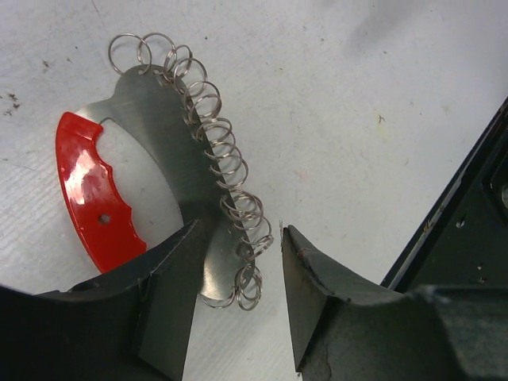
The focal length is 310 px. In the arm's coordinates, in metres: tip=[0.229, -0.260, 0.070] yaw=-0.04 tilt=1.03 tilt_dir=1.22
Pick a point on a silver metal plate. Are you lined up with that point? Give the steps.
Silver metal plate: pixel (145, 103)
Where the gripper would land, going straight down: (205, 225)
Offset right in the picture: about -0.039 m
Offset up in the picture: about 0.072 m
Picture right, in the arm's axes = (cos(yaw), sin(yaw)) = (cos(-0.04), sin(-0.04)) = (0.999, -0.040)
Picture up, in the arm's axes = (-sin(yaw), cos(yaw)) = (0.040, 0.999)
Move = offset right * picture right + offset up * picture up = -0.039 * (0.999, -0.040) + 0.072 * (0.040, 0.999) = (-0.036, 0.073) m
New position = tip + move = (0.229, -0.260) + (-0.036, 0.073) = (0.193, -0.187) m
Distance to move = sqrt((-0.036)^2 + 0.073^2) = 0.081 m
Lined up (within 0.02 m)? 0.081 >= 0.02, so no
